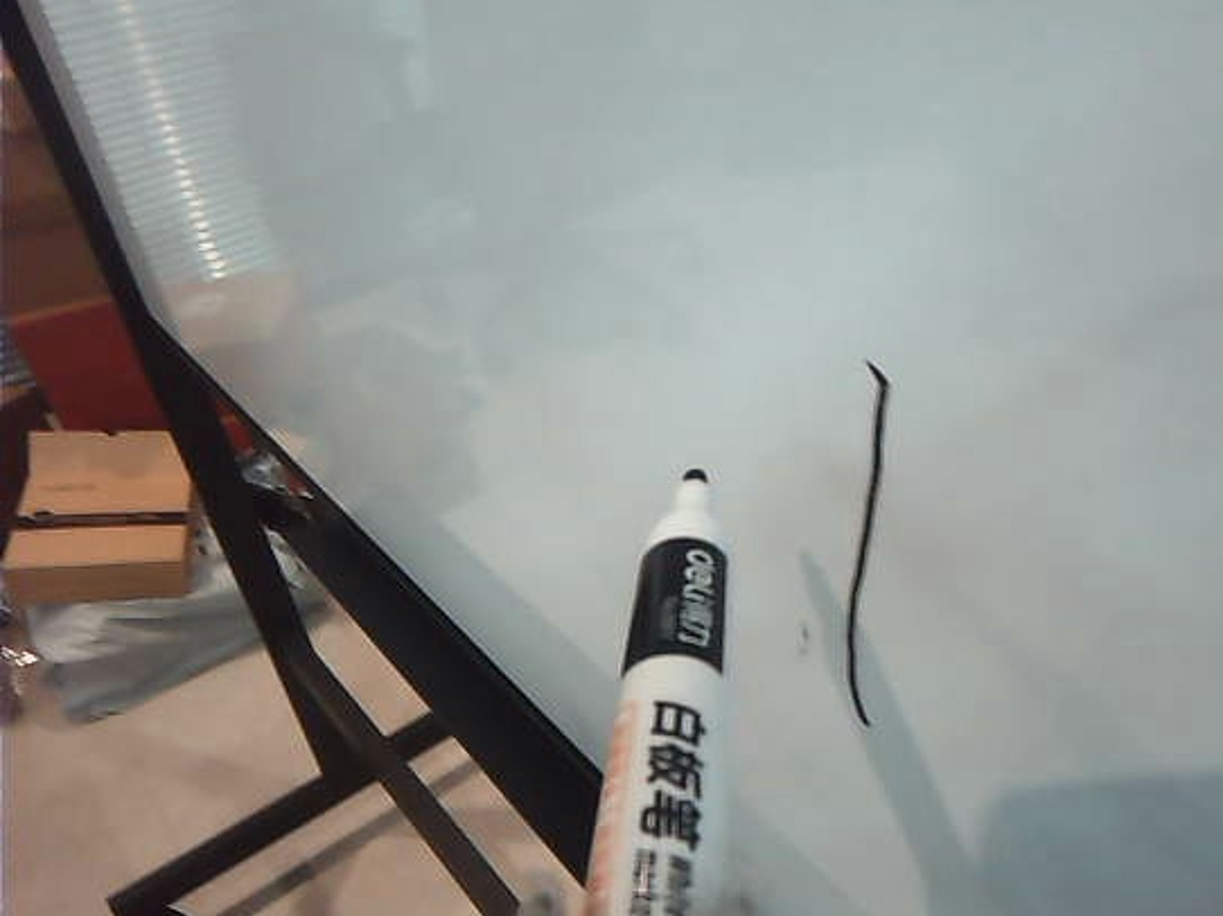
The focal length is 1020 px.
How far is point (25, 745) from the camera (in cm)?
153.8
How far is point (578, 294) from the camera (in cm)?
29.4
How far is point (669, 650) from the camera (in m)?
0.12
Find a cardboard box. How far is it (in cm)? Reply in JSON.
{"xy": [102, 524], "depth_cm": 166.8}
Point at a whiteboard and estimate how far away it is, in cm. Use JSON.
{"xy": [529, 249], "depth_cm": 30.7}
